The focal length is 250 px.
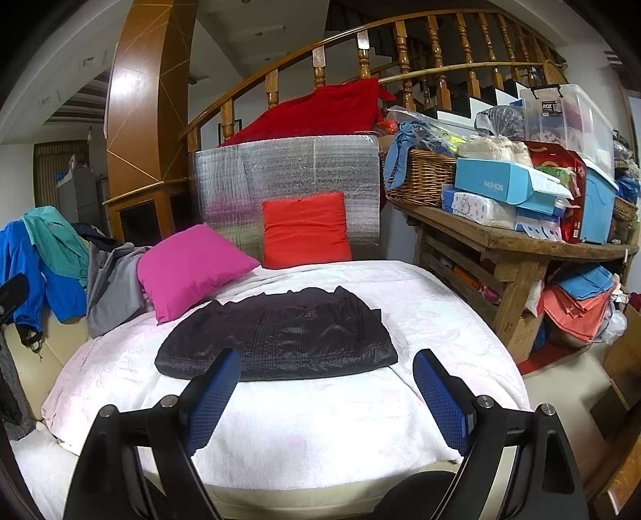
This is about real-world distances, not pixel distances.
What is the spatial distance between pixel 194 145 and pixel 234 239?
601mm

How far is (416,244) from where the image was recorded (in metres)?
1.323

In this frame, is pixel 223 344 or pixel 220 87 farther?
pixel 220 87

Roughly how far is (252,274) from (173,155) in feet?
2.674

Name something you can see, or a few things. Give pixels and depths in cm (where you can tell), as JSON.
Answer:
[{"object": "magenta cushion", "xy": [188, 268], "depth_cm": 71.3}, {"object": "black quilted garment", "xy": [280, 336], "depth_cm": 48.1}, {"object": "wooden side table", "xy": [521, 239], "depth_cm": 48.7}, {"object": "light blue box", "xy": [497, 184], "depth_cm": 49.5}, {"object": "pale pink bedspread", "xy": [320, 431], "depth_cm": 35.0}, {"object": "clear storage bin", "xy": [568, 116]}]

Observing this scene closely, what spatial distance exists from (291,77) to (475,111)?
342.4cm

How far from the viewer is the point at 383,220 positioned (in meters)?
1.276

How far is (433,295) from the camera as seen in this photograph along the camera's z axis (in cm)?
73.3

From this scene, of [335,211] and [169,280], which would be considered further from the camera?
[335,211]

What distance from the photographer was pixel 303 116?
1015 mm

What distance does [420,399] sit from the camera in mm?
389

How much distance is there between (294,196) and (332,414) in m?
1.061

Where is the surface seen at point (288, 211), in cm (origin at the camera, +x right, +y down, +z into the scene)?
(-17.8, -34.5, 114.8)

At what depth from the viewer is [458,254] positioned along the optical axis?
96.8 cm

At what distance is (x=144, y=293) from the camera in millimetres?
744

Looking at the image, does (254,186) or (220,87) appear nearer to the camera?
(254,186)

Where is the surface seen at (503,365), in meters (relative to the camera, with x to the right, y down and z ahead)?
(0.408, 0.191, 0.431)

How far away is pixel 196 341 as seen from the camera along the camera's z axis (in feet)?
1.600
